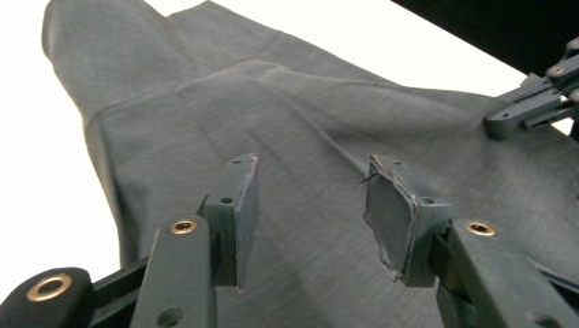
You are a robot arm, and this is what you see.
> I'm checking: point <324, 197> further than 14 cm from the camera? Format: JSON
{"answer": true}
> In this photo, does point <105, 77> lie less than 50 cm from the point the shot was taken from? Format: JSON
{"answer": true}
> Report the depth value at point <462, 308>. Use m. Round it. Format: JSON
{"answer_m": 0.07}
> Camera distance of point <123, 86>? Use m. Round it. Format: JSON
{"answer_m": 0.26}
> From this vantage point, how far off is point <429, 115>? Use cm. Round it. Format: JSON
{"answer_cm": 27}
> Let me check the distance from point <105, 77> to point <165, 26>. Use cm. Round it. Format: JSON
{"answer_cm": 10}
